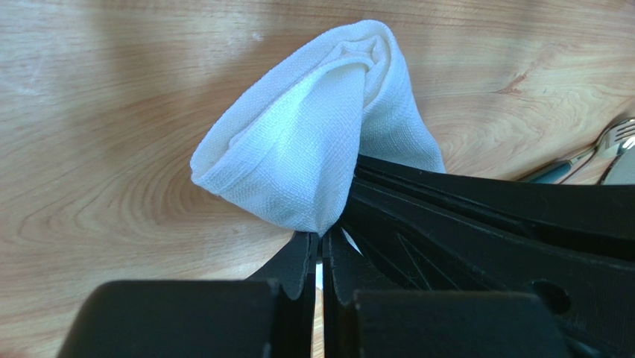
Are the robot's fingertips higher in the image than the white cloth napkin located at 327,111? No.
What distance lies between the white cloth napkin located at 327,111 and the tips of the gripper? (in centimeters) It's 6.4 cm.
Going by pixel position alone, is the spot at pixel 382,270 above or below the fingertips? The spot at pixel 382,270 appears below the fingertips in the 2D image.
